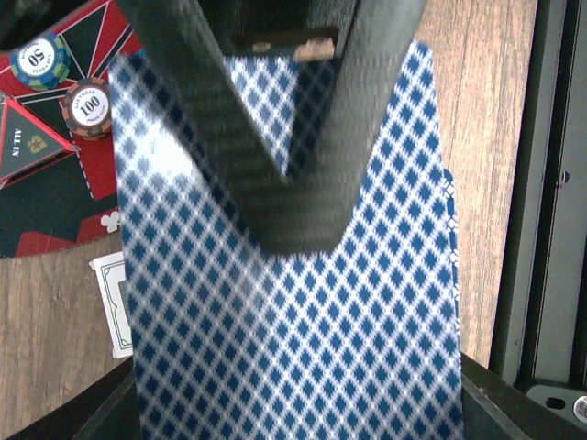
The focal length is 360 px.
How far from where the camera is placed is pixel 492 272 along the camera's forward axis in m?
0.225

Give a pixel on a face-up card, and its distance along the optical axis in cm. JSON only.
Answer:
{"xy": [110, 307], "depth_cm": 22.3}

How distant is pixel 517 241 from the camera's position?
22.5 centimetres

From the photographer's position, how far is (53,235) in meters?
0.247

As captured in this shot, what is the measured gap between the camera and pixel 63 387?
0.801 ft

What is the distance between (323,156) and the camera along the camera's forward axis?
61 mm

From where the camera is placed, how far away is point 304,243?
64mm

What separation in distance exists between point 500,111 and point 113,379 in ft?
0.827

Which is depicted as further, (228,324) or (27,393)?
(27,393)

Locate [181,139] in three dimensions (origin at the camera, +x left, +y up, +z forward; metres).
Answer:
(0.020, 0.015, 0.063)

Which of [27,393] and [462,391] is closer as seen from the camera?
[462,391]

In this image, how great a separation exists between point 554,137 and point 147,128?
251mm

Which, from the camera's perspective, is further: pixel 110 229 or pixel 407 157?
pixel 110 229

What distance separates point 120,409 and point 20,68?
0.278m

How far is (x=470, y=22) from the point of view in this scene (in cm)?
23.2

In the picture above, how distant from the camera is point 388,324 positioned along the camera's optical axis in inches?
2.50

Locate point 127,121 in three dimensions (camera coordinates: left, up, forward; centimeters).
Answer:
(2.9, 1.8, 6.2)

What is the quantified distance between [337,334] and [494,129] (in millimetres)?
218
